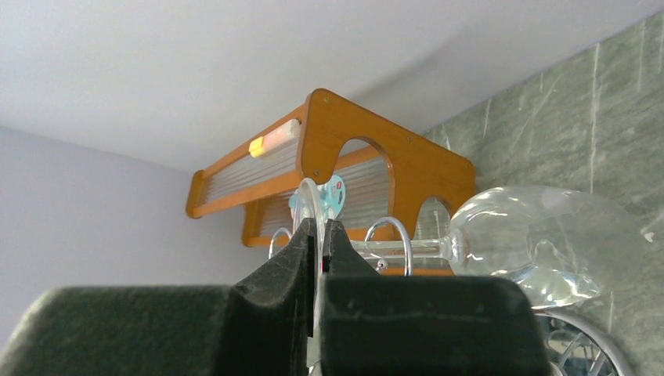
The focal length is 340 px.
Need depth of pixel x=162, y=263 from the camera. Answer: 77.2 cm
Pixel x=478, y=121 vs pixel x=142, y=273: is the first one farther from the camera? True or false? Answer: false
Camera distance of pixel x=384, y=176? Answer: 47.2 cm
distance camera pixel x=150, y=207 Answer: 79.3 cm
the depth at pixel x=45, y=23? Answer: 44.9 cm
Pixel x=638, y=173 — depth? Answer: 36.8 cm
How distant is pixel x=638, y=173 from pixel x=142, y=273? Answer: 87.2 cm
